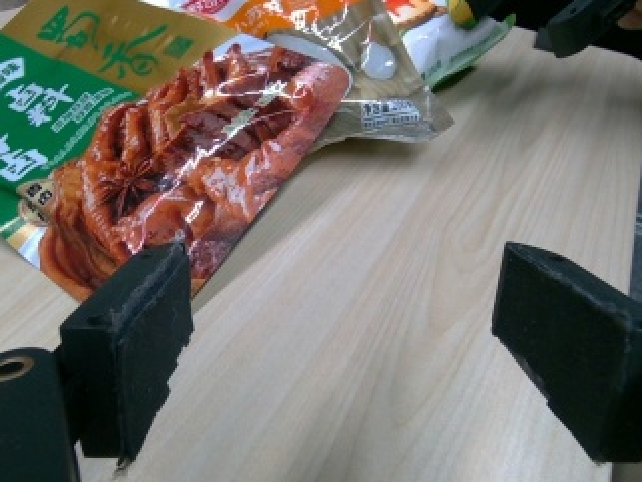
Operator: depth from camera for point x=237, y=402
Robot: Approximately 15.4cm
Operator: Work out how far point x=344, y=107 is from the camera's viewpoint.
Robot: Approximately 23.4cm
Operator: How much distance lies between point x=237, y=402 and point x=189, y=370, point to point?
Robot: Approximately 2.2cm
Operator: How far would I have to move to get from point x=107, y=310 to point x=183, y=37 in a straight line?
Robot: Approximately 22.0cm
Operator: What's the range from the camera to point x=107, y=310?
Robot: Approximately 6.7cm
Operator: Tell me: point x=183, y=37 or point x=498, y=350, which is nearer the camera?
Robot: Point x=498, y=350
